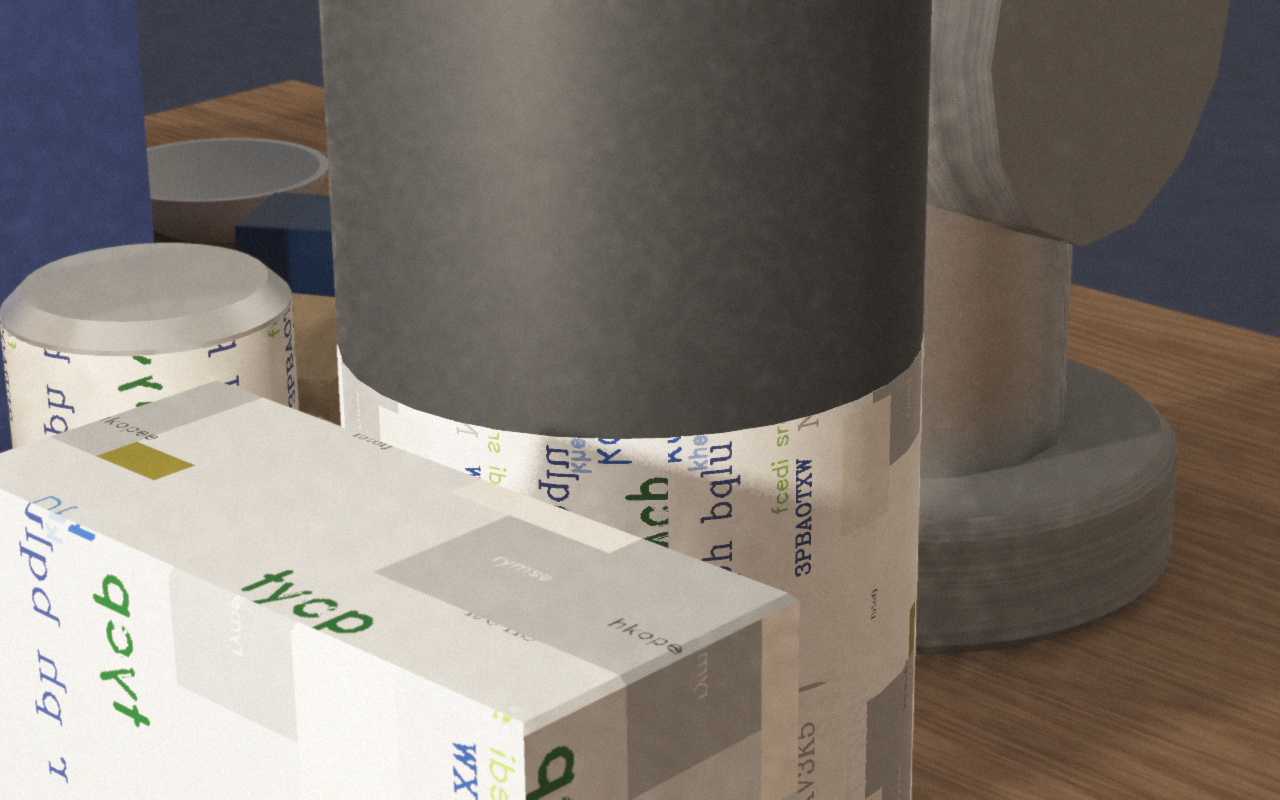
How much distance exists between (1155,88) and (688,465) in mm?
309

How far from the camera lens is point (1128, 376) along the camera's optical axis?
83.6 cm

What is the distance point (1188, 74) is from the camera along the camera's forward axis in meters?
0.666

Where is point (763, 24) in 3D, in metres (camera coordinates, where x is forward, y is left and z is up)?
(0.362, -0.016, 0.049)

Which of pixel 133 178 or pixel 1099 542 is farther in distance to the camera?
pixel 133 178

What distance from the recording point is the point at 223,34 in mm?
5067

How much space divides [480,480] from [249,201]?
26.11 inches

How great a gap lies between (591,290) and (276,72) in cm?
451.0

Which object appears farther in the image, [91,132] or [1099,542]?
[91,132]

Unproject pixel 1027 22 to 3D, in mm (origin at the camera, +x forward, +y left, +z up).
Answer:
(606, -84, 82)

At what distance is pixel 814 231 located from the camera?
1.237 ft

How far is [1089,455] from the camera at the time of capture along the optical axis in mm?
686

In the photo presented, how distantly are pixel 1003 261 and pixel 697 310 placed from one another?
29.7 centimetres

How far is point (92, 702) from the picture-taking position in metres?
0.291

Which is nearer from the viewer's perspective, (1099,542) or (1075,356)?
(1099,542)

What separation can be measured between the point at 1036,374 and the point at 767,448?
0.304 meters

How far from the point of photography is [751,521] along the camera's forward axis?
0.387m

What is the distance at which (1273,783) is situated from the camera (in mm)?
603

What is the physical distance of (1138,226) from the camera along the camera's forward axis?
393.6 cm

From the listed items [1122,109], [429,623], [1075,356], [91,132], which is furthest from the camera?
[1075,356]

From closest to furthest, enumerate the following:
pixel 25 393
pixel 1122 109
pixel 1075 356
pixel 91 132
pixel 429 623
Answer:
pixel 429 623, pixel 25 393, pixel 1122 109, pixel 91 132, pixel 1075 356

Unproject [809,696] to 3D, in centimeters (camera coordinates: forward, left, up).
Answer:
(40.2, -2.4, -4.3)

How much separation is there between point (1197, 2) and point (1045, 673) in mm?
163
